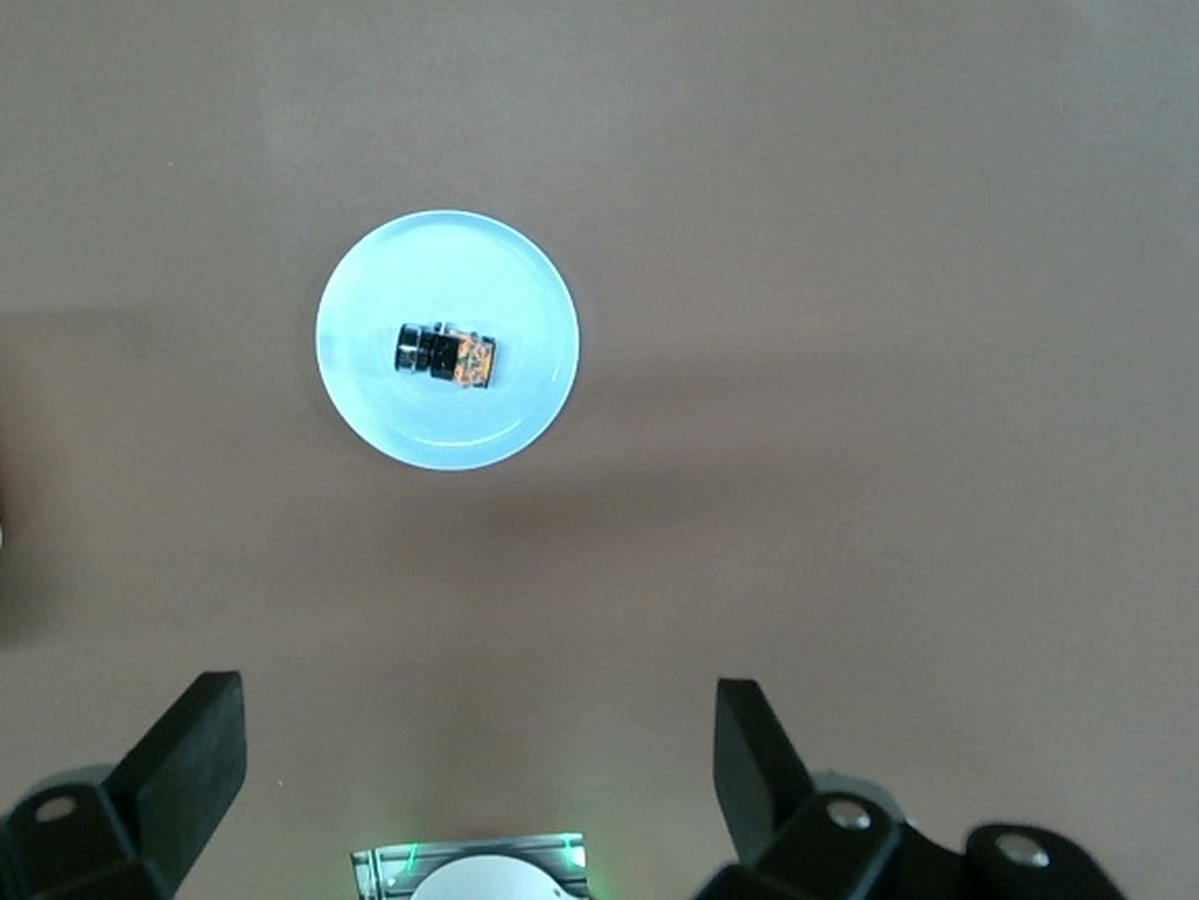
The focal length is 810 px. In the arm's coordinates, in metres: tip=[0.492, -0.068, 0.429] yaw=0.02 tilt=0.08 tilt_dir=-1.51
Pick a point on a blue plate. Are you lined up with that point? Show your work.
Blue plate: at (459, 268)
Going straight down, the gripper lands at: (517, 370)
Offset right in the picture ≈ -0.040 m
Offset up in the picture ≈ 0.074 m
Picture right, in the arm's axes = (cos(yaw), sin(yaw)) = (cos(0.02), sin(0.02)) = (1.000, 0.020)
Picture up, in the arm's axes = (-sin(yaw), cos(yaw)) = (-0.020, 1.000)
Move = offset right · picture right + offset up · picture up = -0.040 · (1.000, 0.020) + 0.074 · (-0.020, 1.000) = (-0.041, 0.073) m
Goal = tip + move = (0.492, -0.068) + (-0.041, 0.073) = (0.451, 0.005) m
Length of the move = √((-0.041)² + 0.073²) = 0.084 m
Lined up (within 0.02 m)? 0.084 ≥ 0.02, so no
